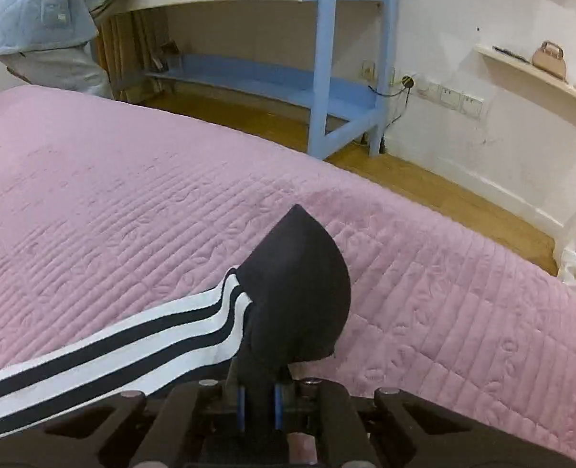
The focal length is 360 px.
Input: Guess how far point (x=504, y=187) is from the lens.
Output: 1.195 m from the camera.
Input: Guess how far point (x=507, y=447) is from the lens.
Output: 0.053 m from the camera.
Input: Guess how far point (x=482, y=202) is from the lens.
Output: 1.239 m from the camera.
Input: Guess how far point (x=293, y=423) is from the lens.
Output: 0.088 m from the camera.
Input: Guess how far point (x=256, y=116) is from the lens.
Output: 1.714 m from the camera.
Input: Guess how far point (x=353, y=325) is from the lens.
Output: 0.186 m from the camera.
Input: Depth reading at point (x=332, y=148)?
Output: 1.183 m or so.
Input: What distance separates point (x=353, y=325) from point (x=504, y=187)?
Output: ~1.315 m
